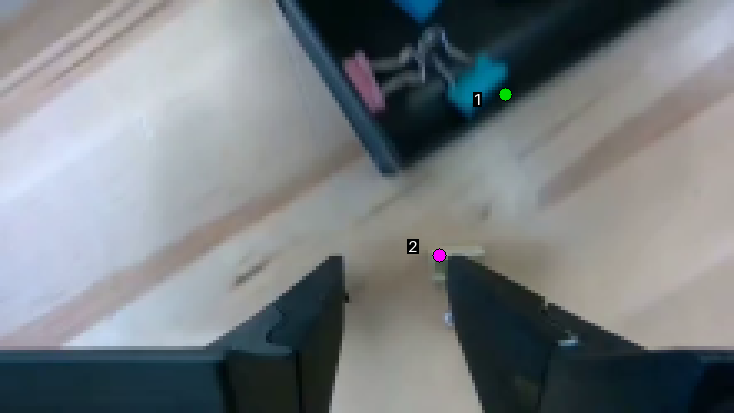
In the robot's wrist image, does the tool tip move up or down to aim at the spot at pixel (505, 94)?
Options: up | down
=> up
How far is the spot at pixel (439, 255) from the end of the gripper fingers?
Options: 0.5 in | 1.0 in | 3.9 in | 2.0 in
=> 0.5 in
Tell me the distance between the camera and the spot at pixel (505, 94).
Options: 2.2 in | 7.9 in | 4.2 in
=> 4.2 in
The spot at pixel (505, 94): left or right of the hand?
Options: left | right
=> right
